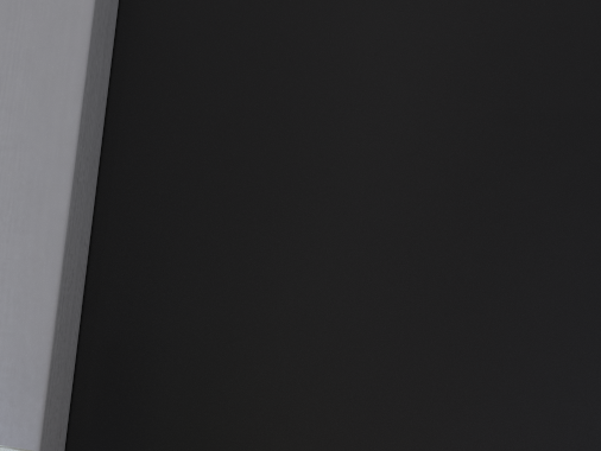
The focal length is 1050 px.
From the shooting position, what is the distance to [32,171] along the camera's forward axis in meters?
1.54

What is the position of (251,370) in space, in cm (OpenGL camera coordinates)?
(-8, -22, -163)

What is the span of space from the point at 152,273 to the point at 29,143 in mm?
276

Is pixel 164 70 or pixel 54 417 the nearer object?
pixel 54 417

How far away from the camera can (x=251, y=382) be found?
1628mm

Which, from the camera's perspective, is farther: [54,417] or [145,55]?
[145,55]

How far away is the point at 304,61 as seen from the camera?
1.68 meters

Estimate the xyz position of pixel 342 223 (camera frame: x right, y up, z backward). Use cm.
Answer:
(7, 0, -165)

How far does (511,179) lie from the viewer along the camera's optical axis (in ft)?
5.38

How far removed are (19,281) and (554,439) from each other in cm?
83

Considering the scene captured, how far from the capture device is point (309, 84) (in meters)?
1.68

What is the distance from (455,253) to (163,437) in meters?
0.53

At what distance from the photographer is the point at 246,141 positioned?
167cm

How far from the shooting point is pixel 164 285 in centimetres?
165

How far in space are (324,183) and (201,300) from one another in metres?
0.27

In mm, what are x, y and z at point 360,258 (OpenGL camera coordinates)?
(94, -51, -1641)

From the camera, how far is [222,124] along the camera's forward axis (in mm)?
1677

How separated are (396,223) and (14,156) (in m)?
0.58

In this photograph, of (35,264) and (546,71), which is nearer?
(35,264)

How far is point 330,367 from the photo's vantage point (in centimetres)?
162

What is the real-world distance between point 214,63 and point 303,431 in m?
0.60
